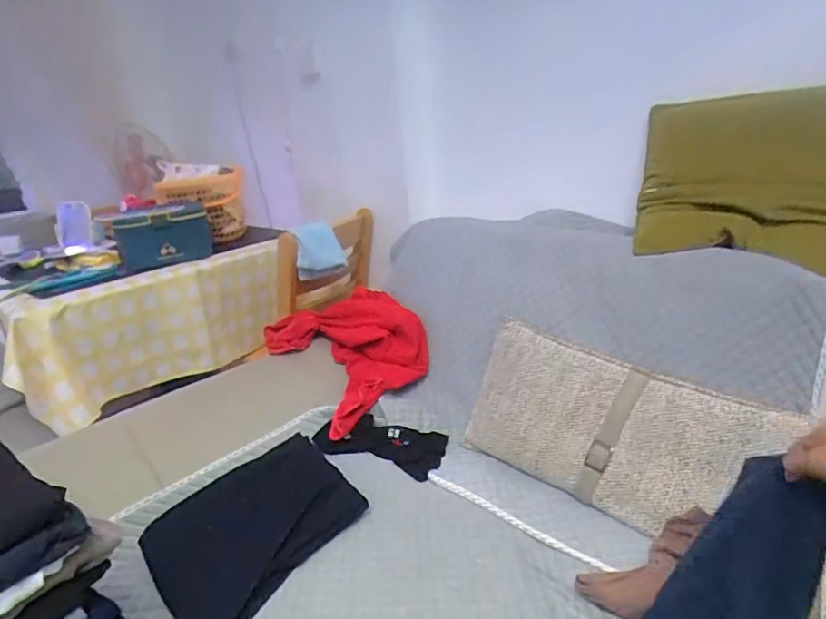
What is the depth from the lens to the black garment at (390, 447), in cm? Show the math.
Opposite edges: (319, 429), (441, 463)
Actual span parallel to the image plane: about 29.1 cm
Apparent span = sqrt((441 - 319)^2 + (463 - 429)^2) = 127 px
Focal length: about 520 px
Depth = focal length * actual span / apparent span = 520 * 29.1 / 127 = 119.1 cm
